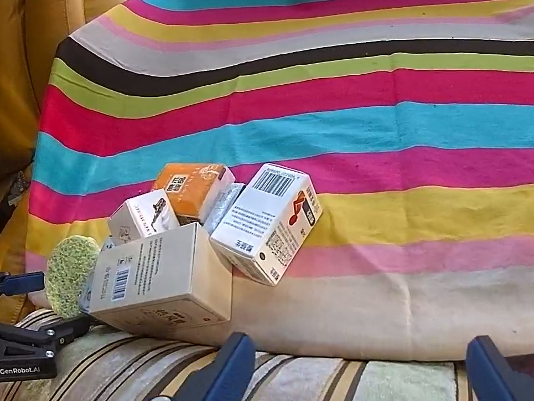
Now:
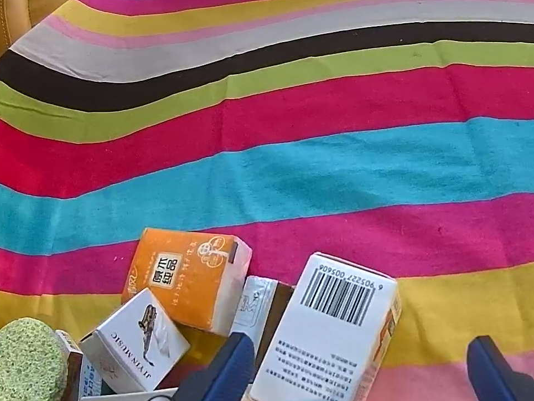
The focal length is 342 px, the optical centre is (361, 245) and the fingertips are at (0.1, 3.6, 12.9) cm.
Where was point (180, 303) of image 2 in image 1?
[182, 200]
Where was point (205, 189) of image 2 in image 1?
[210, 147]
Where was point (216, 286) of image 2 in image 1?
[207, 190]
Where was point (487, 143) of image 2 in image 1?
[405, 117]
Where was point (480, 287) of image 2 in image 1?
[378, 201]
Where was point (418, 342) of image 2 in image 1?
[329, 231]
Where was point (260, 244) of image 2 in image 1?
[242, 175]
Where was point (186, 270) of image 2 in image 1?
[190, 182]
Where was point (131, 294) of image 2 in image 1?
[152, 192]
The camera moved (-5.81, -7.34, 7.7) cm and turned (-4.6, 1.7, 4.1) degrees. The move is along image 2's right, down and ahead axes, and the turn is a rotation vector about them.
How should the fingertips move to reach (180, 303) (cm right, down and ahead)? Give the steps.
In image 1: (182, 200)
Lens distortion: too large to triangulate
Depth by eye ≈ 15.5 cm
Right of the camera ≈ -9.3 cm
Down from the camera ≈ 2.9 cm
From the fingertips = (right, down, depth) − fingertips = (-9.3, 2.9, 15.5) − (0.1, 3.6, 12.9) = (-9.4, -0.7, 2.6) cm
Between the fingers? no
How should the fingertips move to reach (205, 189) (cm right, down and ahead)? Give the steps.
In image 1: (210, 147)
Lens distortion: too large to triangulate
Depth by eye ≈ 22.0 cm
Right of the camera ≈ -11.0 cm
Down from the camera ≈ -3.9 cm
From the fingertips = (right, down, depth) − fingertips = (-11.0, -3.9, 22.0) − (0.1, 3.6, 12.9) = (-11.1, -7.5, 9.1) cm
Between the fingers? no
